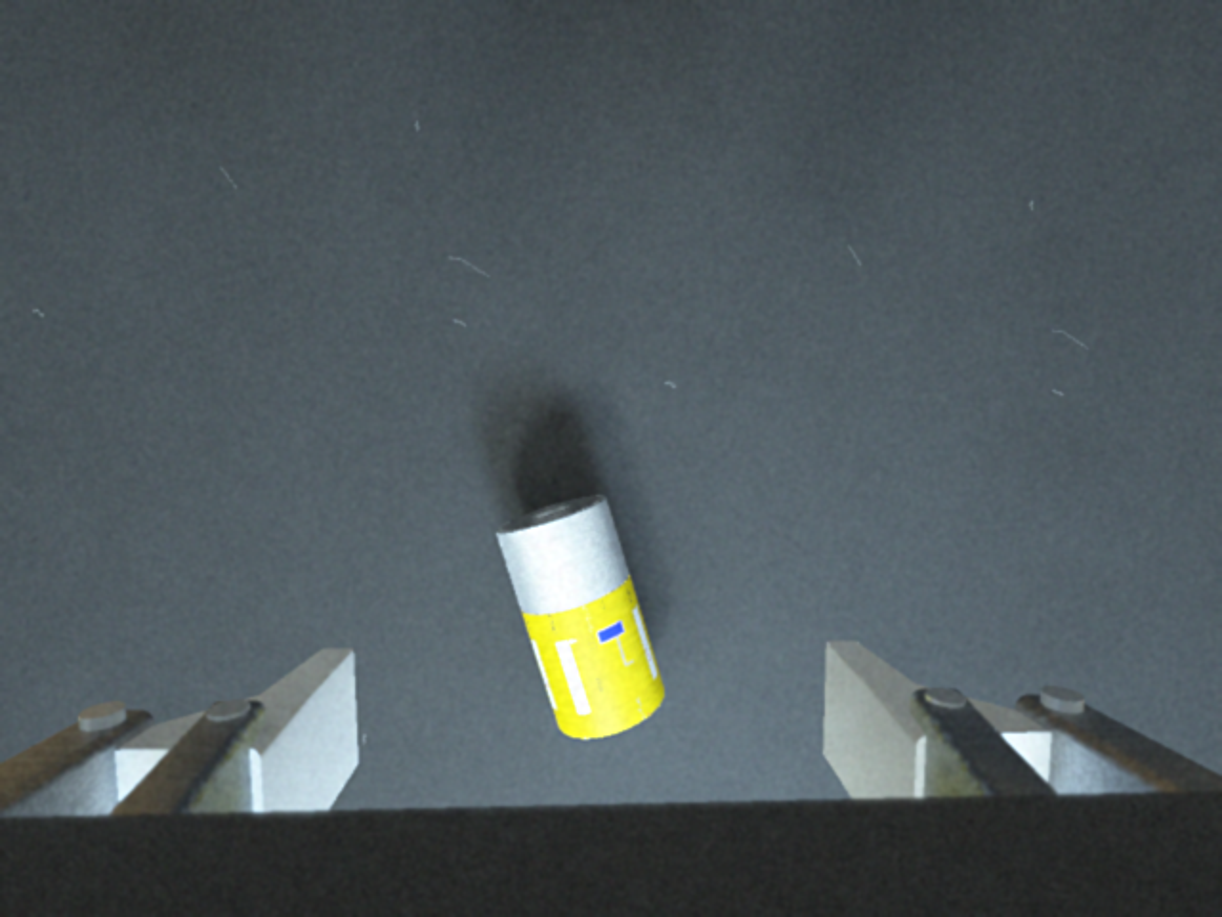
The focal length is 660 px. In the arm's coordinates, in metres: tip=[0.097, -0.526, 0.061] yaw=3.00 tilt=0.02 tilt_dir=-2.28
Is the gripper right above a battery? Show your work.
Battery: at (583, 616)
Going straight down, the gripper lands at: (589, 591)
Offset right in the image ≈ -0.002 m
Offset up in the image ≈ -0.006 m
Image right, in the arm's axes = (cos(yaw), sin(yaw)) = (cos(3.00), sin(3.00)) = (-0.990, 0.141)
Image up, in the arm's axes = (-sin(yaw), cos(yaw)) = (-0.141, -0.990)
Move = offset right * image right + offset up * image up = -0.002 * (-0.990, 0.141) + (-0.006) * (-0.141, -0.990) = (0.003, 0.006) m
Target = tip + move = (0.097, -0.526) + (0.003, 0.006) = (0.100, -0.520) m
Distance to move = sqrt(0.003^2 + 0.006^2) = 0.007 m
Lined up (within 0.02 m)? 0.007 < 0.02, so yes
